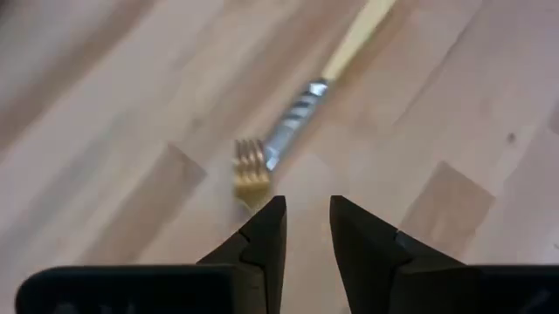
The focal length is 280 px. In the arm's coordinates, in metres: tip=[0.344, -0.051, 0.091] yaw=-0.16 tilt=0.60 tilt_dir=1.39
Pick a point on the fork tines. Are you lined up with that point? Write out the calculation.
Fork tines: at (252, 170)
Where the gripper would land if it went straight down: (295, 219)
Error right in the image: about -0.032 m
Error up in the image: about 0.035 m
Image right, in the arm's axes = (cos(yaw), sin(yaw)) = (cos(-0.16), sin(-0.16)) = (0.987, -0.159)
Image up, in the arm's axes = (-sin(yaw), cos(yaw)) = (0.159, 0.987)
Move = error right * image right + error up * image up = -0.032 * (0.987, -0.159) + 0.035 * (0.159, 0.987) = (-0.026, 0.040) m
Goal = tip + move = (0.344, -0.051) + (-0.026, 0.040) = (0.318, -0.011) m
Length of the move = sqrt((-0.026)^2 + 0.040^2) = 0.048 m
Lined up (within 0.02 m)? 0.048 >= 0.02, so no
